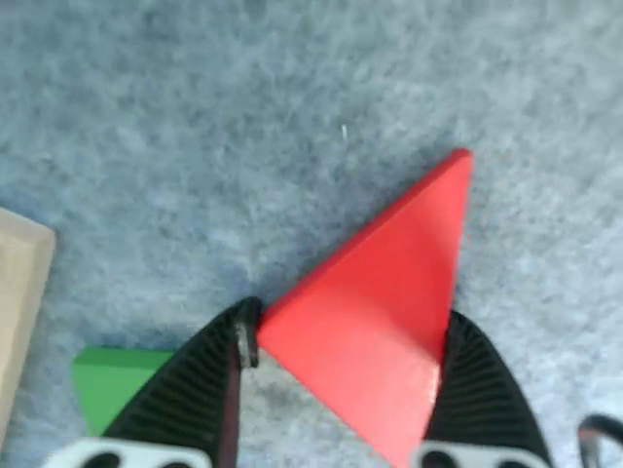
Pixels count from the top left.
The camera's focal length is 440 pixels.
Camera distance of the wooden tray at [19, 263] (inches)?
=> 4in
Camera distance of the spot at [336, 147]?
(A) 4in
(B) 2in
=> (A) 4in
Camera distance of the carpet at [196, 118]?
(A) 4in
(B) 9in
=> (A) 4in
